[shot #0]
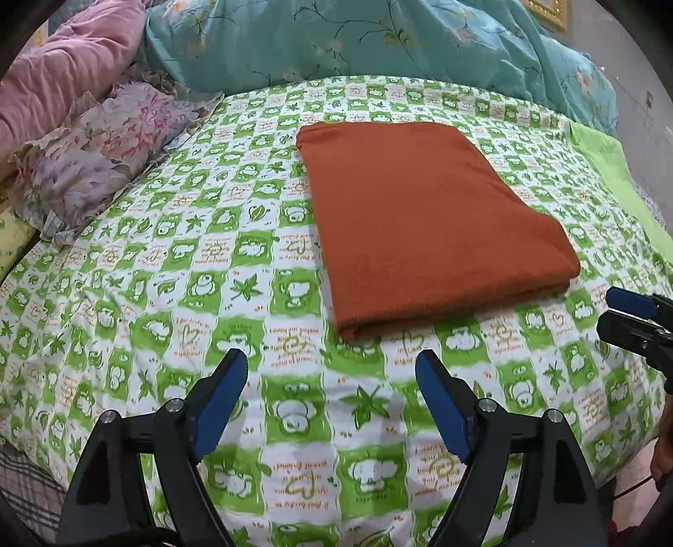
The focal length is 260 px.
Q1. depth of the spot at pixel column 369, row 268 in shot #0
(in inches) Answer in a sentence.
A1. Seen from the camera, the spot at pixel column 369, row 268 in shot #0 lies at a depth of 7.0 in.

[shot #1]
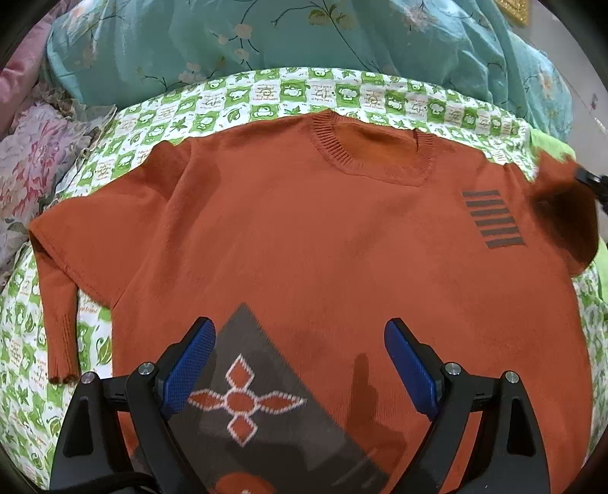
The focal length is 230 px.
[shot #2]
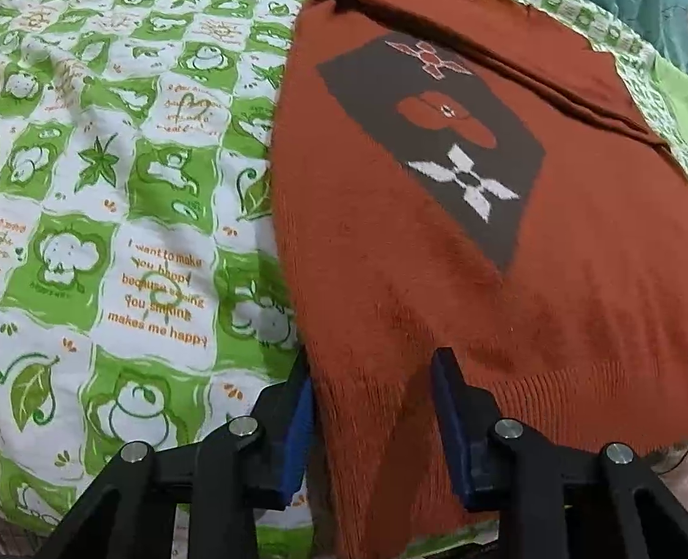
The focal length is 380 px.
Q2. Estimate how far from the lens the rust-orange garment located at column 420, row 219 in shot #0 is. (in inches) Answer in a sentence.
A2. The distance between the lens and the rust-orange garment located at column 420, row 219 in shot #0 is 7.8 in.

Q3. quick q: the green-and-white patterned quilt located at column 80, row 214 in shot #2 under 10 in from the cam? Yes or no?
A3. yes

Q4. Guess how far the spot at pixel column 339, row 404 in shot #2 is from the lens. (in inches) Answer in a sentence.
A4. The camera depth at the spot at pixel column 339, row 404 in shot #2 is 4.3 in.

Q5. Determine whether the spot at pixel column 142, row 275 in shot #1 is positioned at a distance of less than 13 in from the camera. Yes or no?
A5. yes

